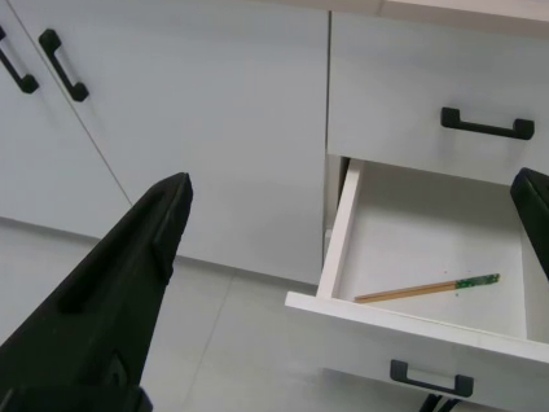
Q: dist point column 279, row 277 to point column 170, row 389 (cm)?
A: roughly 34.0 cm
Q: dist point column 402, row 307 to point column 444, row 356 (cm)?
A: roughly 16.9 cm
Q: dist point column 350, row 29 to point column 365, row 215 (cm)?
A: roughly 37.7 cm
